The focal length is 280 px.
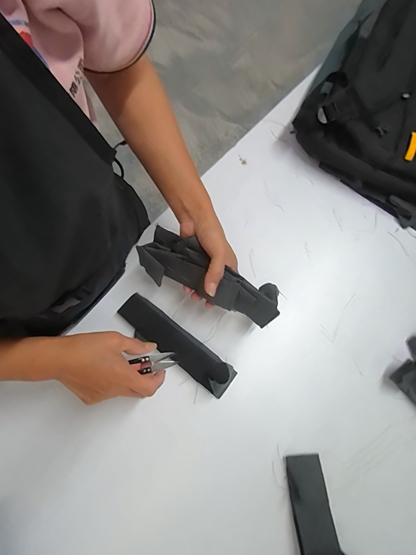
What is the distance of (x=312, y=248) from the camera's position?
48.6 centimetres

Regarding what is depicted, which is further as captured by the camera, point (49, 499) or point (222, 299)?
point (49, 499)

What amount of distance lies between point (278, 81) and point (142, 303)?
87.49 inches

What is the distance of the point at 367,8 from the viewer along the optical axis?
743mm

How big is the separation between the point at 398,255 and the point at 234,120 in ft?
5.28

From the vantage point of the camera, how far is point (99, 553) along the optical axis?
380mm

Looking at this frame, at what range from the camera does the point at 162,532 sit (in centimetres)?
39.5

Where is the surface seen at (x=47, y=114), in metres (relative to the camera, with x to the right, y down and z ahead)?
(-0.091, -0.093, 0.159)

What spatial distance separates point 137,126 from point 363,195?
0.42m

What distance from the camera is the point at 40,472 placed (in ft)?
1.38

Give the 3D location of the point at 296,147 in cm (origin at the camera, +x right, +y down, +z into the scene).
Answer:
(17.8, -26.2, 56.4)

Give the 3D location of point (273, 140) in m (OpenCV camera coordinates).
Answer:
(0.136, -0.282, 0.575)

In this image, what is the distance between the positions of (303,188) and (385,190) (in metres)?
0.14

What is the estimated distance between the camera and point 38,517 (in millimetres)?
392

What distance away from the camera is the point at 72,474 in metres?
0.43

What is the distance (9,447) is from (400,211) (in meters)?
0.75

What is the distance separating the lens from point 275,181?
53.4cm

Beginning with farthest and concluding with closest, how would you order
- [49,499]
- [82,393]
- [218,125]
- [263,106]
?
[263,106] → [218,125] → [49,499] → [82,393]

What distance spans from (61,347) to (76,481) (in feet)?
0.92

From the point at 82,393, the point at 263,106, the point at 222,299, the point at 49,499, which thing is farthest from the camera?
the point at 263,106

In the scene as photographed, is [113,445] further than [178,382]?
Yes

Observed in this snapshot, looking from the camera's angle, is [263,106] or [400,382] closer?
[400,382]

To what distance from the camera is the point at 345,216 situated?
1.667 feet
